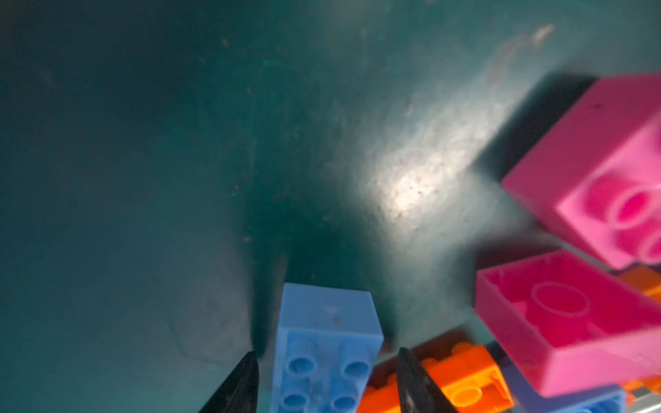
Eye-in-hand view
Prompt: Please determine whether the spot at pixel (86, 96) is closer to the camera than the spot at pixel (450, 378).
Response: yes

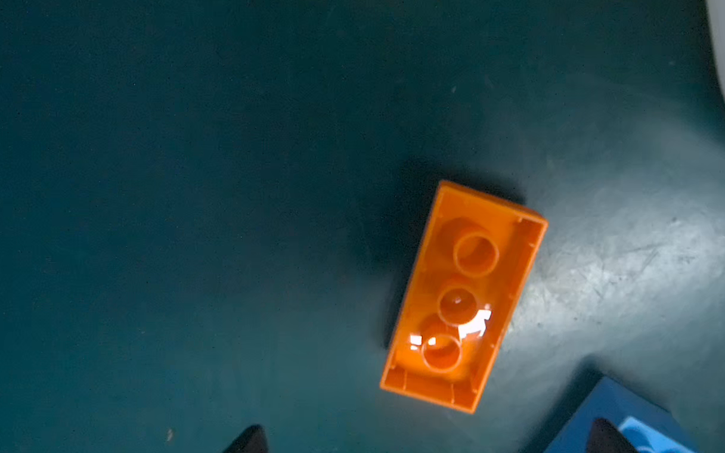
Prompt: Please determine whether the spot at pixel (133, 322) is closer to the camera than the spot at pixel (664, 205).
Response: no

